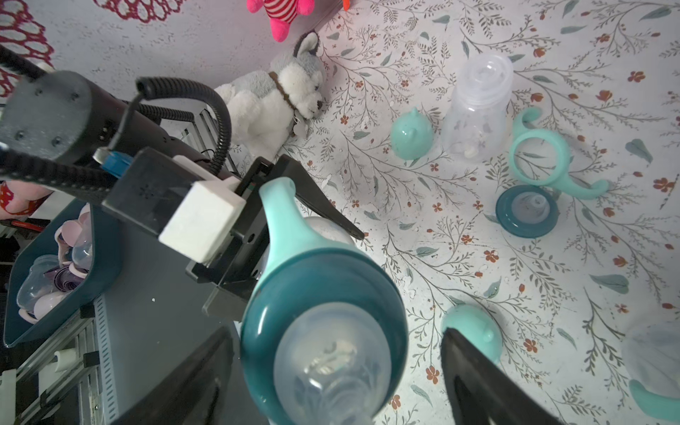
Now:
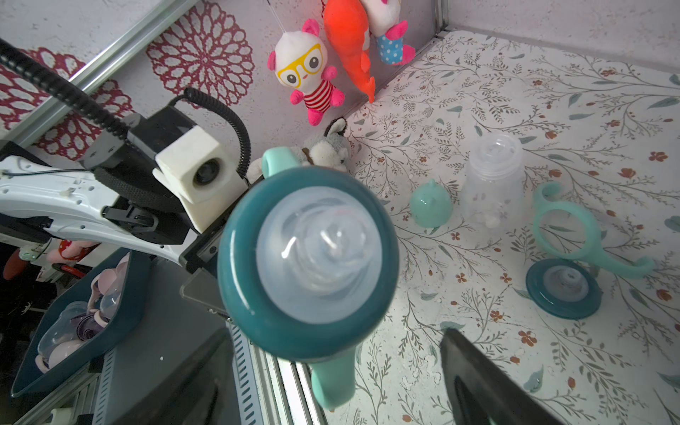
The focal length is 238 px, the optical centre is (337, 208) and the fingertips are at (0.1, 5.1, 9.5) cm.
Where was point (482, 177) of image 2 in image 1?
[468, 106]
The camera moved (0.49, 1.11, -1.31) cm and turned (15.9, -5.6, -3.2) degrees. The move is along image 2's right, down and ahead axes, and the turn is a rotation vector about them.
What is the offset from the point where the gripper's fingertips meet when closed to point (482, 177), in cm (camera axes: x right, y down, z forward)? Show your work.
Match in image 1: (468, 106)
Lens distortion: small
Corrected for the turn = (468, 106) rotated by (-15.9, 5.6, 3.2) degrees = (493, 182)
Parallax in x = 493 − 482 = 11 px
Pixels from centre = 493 − 337 = 156 px
Depth = (focal length × move right − pixels from centre × move ahead) / parallax = (238 × 0.49 − 156 × (-1.31)) / 11 = (116.62 − (-204.36)) / 11 = 320.98 / 11 = 29.2 cm
Right of the camera ≈ 17.9 cm
Down from the camera ≈ -3.6 cm
From the fingertips = (right, down, depth) − fingertips = (17.9, -3.6, 29.2) − (0.1, 5.1, 9.5) = (17.8, -8.7, 19.7) cm
Between the fingers? no
